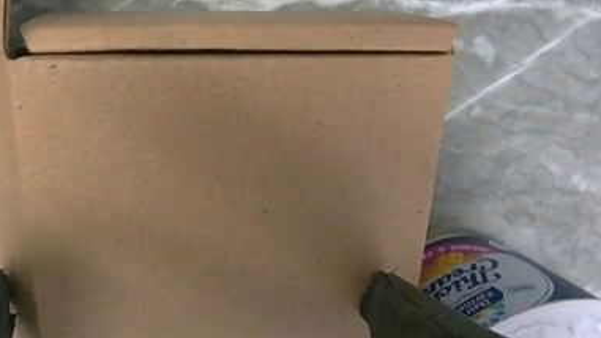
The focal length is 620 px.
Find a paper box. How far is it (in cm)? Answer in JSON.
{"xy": [190, 188], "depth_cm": 13.3}
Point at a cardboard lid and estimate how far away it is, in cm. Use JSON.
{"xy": [60, 32], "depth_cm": 11.9}
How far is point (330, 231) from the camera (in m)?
0.14
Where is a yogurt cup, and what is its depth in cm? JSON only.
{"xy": [494, 285], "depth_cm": 15.9}
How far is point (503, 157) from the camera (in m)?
0.20
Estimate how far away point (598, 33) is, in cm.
18.3
